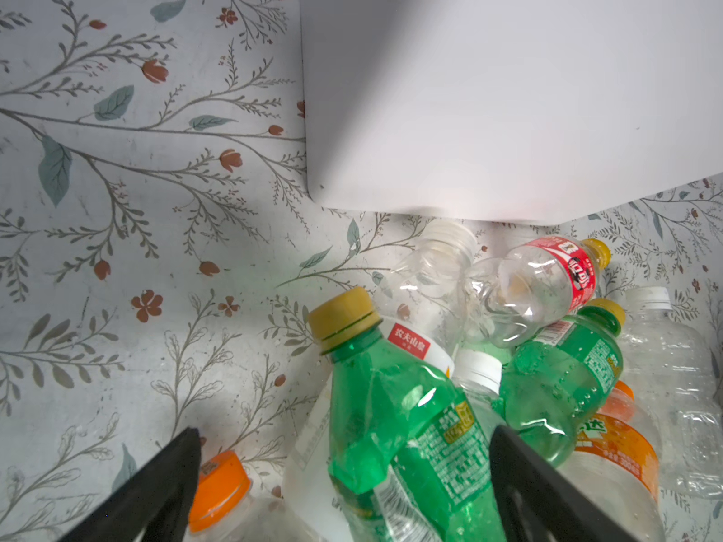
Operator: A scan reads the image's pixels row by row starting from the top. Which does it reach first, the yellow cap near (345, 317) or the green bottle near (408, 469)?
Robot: the yellow cap
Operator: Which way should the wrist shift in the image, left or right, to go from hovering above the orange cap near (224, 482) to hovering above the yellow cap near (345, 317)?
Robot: right
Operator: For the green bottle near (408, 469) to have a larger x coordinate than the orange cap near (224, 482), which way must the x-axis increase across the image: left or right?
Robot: right
